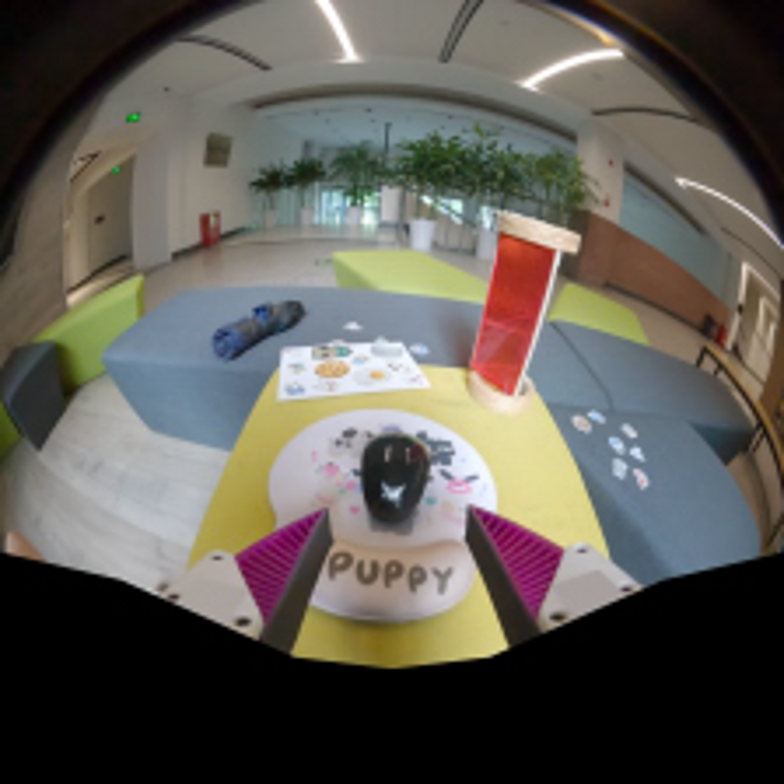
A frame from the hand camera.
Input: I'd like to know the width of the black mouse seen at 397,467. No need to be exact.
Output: Somewhere near 54mm.
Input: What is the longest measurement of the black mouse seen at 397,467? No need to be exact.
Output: It's about 78mm long.
